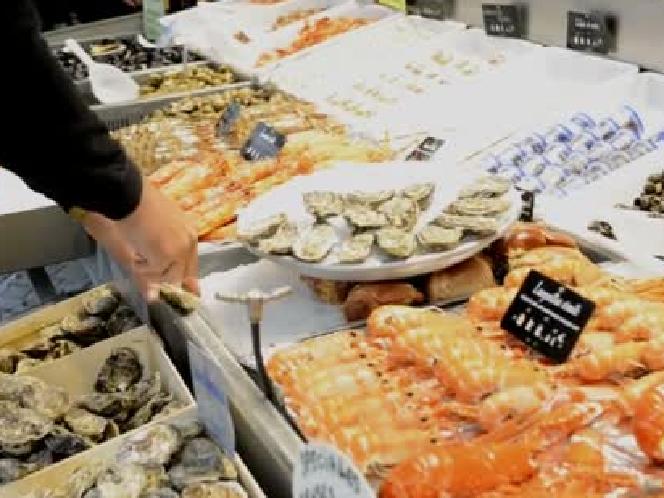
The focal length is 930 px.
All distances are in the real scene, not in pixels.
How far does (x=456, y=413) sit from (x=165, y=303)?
73cm

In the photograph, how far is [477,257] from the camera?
74.3 inches

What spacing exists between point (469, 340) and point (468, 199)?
47 centimetres

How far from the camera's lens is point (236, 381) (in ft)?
5.26

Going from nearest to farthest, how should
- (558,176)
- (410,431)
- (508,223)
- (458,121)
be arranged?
(410,431) → (508,223) → (558,176) → (458,121)

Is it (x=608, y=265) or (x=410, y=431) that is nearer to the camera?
(x=410, y=431)

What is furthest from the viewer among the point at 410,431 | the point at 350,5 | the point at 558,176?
the point at 350,5

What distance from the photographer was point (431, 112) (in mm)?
2908

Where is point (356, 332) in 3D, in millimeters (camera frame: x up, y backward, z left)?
(-154, -1698, -46)

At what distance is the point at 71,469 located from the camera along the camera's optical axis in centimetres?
161

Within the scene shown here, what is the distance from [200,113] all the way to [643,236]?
1638 mm

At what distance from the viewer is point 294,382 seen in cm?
155

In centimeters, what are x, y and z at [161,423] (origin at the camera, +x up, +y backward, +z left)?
(-31, -164, 30)

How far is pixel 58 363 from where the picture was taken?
1.93 m

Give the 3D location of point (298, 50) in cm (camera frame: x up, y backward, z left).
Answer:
(81, -379, 14)

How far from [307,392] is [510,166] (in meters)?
1.13

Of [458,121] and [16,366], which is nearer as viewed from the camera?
[16,366]

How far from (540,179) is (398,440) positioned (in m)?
1.18

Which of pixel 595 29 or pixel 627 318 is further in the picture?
pixel 595 29

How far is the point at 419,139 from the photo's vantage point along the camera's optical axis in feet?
8.67

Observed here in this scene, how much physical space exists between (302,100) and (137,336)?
1416 millimetres

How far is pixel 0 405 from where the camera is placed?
1775mm

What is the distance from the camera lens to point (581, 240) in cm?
195
